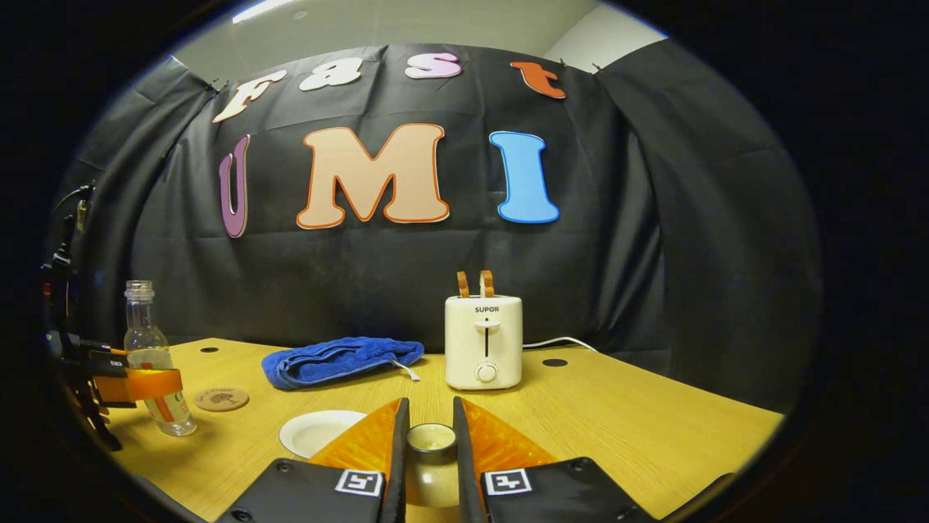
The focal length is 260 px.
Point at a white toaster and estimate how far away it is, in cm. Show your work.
Pixel: (482, 319)
Edge pixels: (445, 342), (522, 342)
Apparent span = 522 - 445 = 77 px
Physical span ≈ 12.9 cm
Distance = focal length · physical span / apparent span = 260 · 12.9 / 77 = 43.6 cm
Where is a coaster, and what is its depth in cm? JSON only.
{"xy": [234, 397], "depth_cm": 29.7}
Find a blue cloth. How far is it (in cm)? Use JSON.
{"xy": [300, 368], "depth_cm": 40.9}
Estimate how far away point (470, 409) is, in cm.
12.6
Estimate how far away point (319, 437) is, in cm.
17.5
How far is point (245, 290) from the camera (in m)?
0.638
